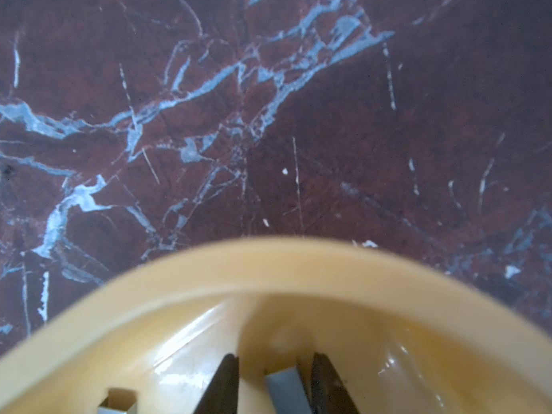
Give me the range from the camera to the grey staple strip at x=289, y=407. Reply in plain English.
96 millimeters or so.
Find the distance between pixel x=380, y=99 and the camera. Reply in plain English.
It's about 93 millimeters away.
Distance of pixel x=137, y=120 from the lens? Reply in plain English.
It's roughly 102 millimeters from the lens.
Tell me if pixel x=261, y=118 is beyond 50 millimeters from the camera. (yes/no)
Yes.
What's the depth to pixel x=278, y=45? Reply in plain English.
Pixel x=278, y=45 sits about 96 millimeters away.
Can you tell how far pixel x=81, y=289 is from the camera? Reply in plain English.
Roughly 108 millimeters from the viewpoint.
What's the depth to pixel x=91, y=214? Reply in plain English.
It's 106 millimeters away.
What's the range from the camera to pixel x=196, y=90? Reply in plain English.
99 millimeters from the camera.
